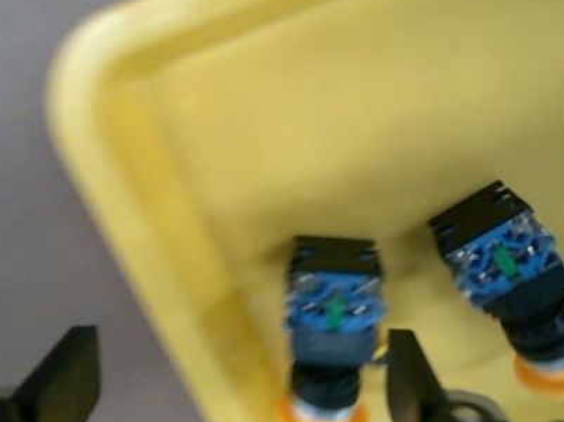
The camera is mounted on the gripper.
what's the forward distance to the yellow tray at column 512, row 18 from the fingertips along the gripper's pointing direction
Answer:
I'd say 0.034 meters.
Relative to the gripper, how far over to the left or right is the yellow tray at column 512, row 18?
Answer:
Roughly 0.090 meters right for the yellow tray at column 512, row 18.
